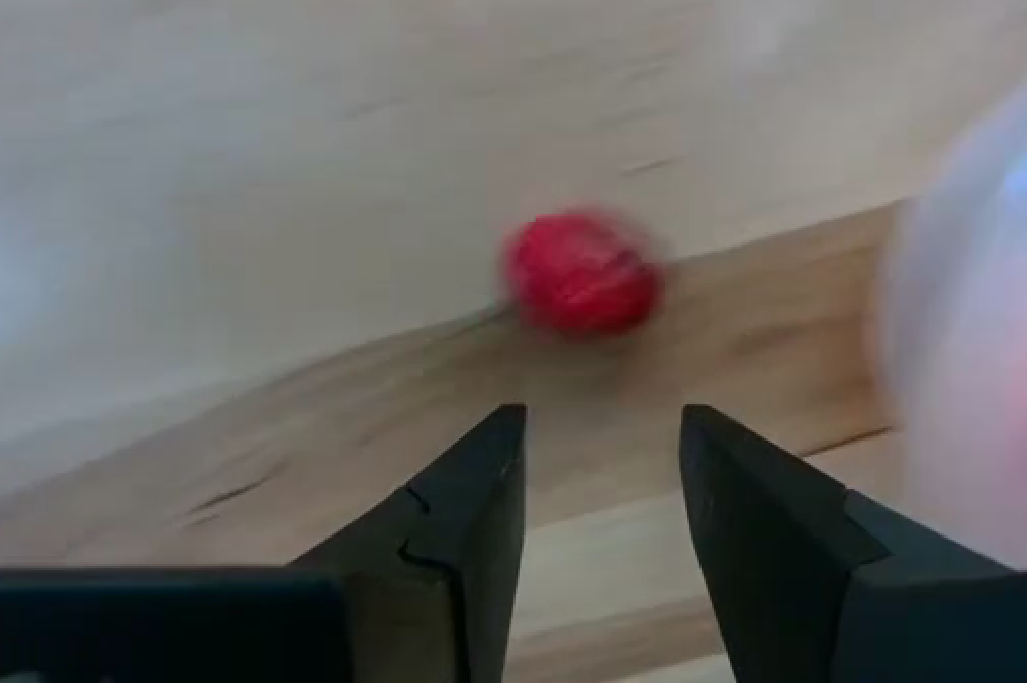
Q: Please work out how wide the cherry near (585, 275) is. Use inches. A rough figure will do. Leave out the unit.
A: 1
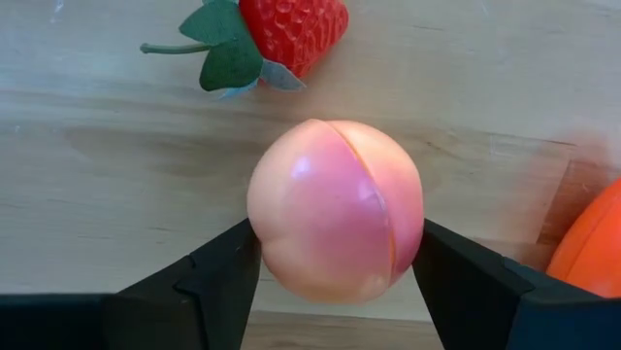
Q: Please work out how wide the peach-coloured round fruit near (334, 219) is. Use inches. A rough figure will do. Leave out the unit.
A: 2
